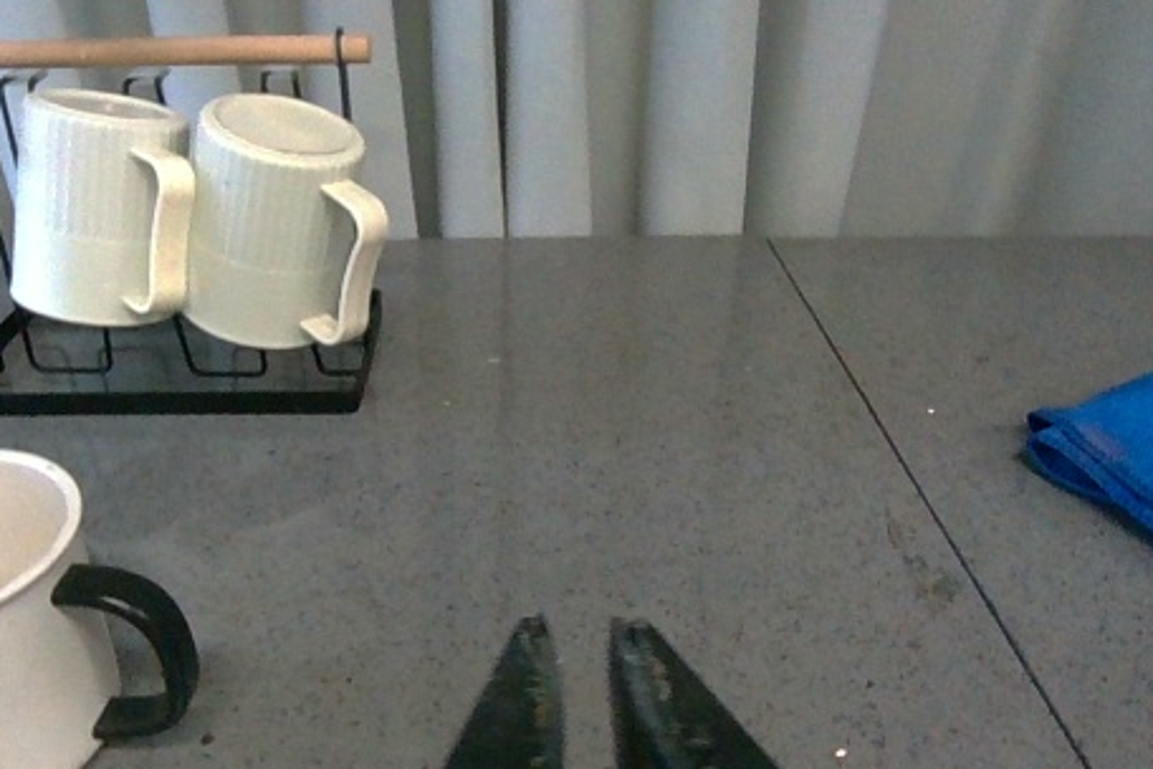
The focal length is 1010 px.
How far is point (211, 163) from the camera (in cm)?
43.8
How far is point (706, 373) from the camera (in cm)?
55.5
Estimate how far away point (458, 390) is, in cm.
54.5
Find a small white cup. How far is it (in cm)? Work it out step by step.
Position in the image: (104, 175)
Endpoints: (93, 325), (112, 95)
Span in pixels = √((112 − 93)² + (325 − 95)²) = 231 px
Real span ≈ 11.3 cm
Depth = focal length × real span ÷ span in pixels = 1010 × 11.3 ÷ 231 = 49.4 cm
